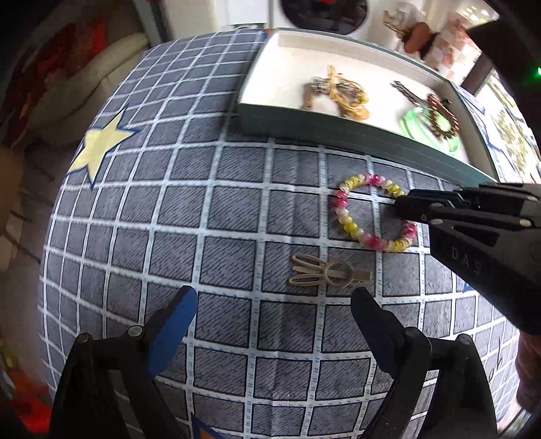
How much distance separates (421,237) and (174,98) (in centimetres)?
30.2

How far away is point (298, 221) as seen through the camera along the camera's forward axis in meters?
0.148

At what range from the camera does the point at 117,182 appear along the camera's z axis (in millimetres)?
161

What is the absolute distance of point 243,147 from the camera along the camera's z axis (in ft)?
0.553

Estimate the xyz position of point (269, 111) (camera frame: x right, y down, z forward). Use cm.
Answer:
(-0.2, -10.2, 15.7)

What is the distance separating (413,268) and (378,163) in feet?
0.317

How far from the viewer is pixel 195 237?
0.145 meters

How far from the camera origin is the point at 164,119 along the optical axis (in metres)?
0.185

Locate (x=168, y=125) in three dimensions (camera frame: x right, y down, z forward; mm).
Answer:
(-110, -112, 181)

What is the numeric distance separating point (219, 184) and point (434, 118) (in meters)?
0.266

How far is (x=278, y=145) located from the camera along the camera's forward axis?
0.169 meters

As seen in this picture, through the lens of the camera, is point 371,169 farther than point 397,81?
No

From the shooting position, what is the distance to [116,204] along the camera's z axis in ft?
0.506

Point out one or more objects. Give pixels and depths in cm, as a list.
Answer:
- beige hair clip (325, 274): 13.7 cm
- tray (355, 135): 16.3 cm

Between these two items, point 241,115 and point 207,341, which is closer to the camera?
point 207,341

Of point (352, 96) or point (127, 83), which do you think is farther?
point (127, 83)

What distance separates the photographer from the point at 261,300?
5.20 inches

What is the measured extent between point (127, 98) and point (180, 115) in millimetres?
137
